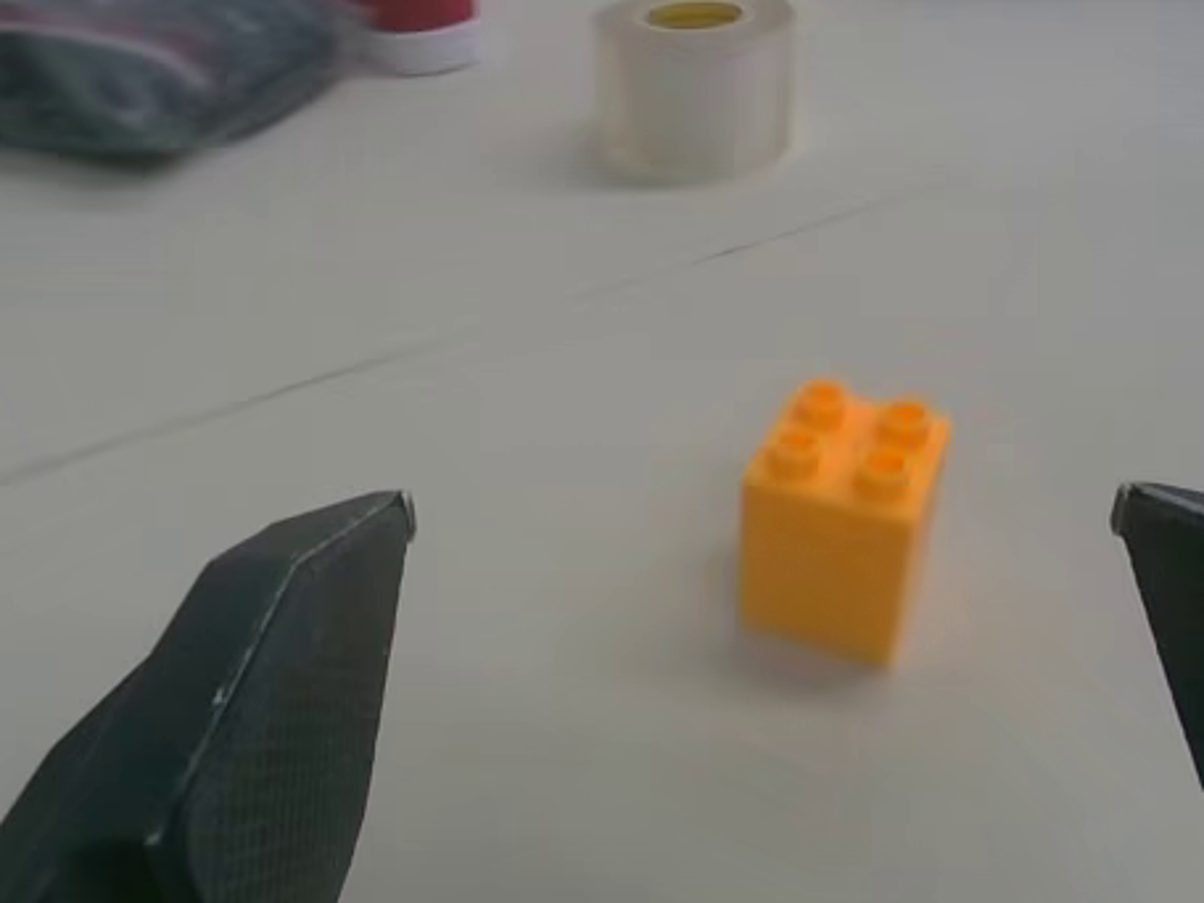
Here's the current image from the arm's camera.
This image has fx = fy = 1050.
### Find the distance between the orange cube and the camera.
0.179 m

### Set the gripper width for the orange cube: how wide is it?
0.032 m

### I'm curious how long the orange cube is.
0.048 m

